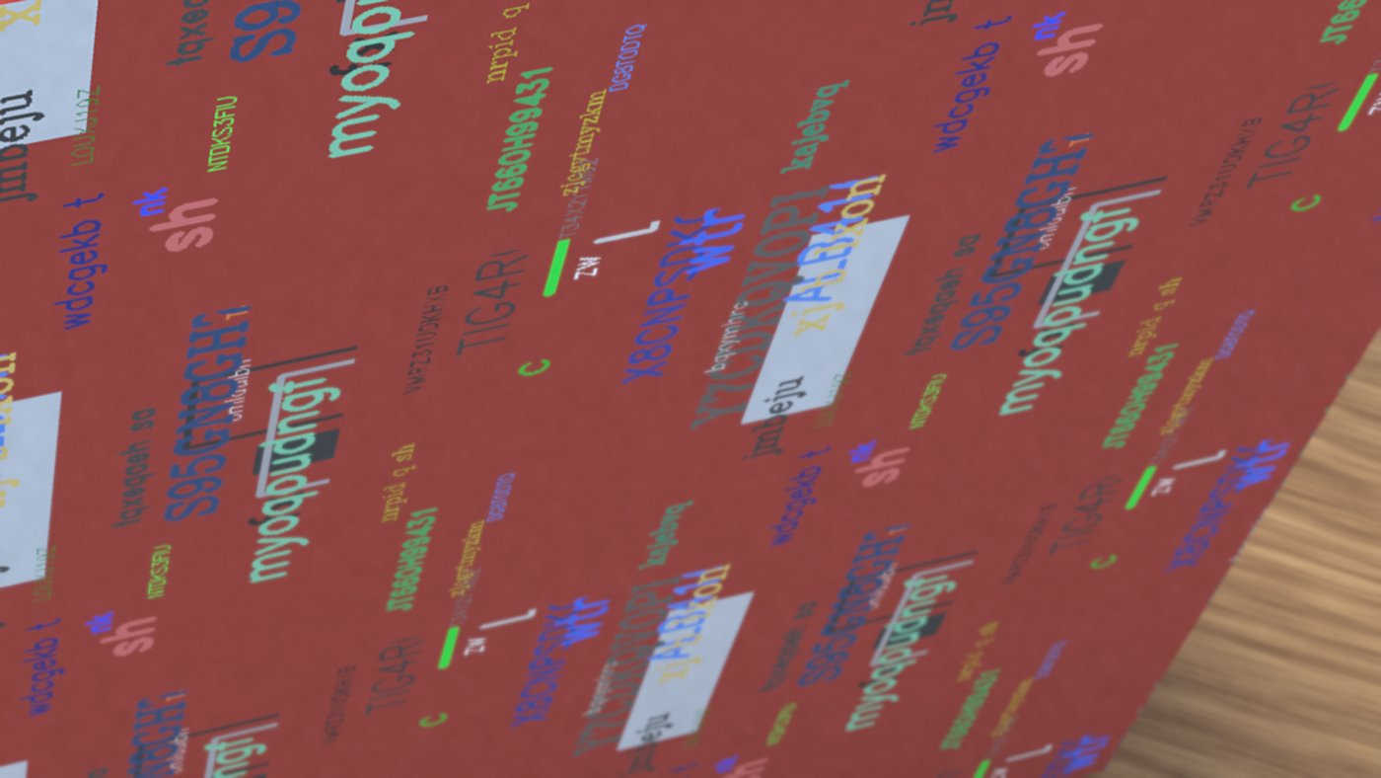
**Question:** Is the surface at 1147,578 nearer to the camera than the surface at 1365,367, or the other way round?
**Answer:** the surface at 1147,578

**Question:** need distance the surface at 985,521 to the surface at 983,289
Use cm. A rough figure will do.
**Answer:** about 7 centimeters

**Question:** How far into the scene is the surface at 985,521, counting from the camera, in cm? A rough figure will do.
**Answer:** about 58 centimeters

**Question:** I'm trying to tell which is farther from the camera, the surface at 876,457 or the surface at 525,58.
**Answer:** the surface at 876,457

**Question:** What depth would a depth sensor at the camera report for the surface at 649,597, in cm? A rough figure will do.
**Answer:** about 57 centimeters

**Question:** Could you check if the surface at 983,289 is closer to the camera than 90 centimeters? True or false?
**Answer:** true

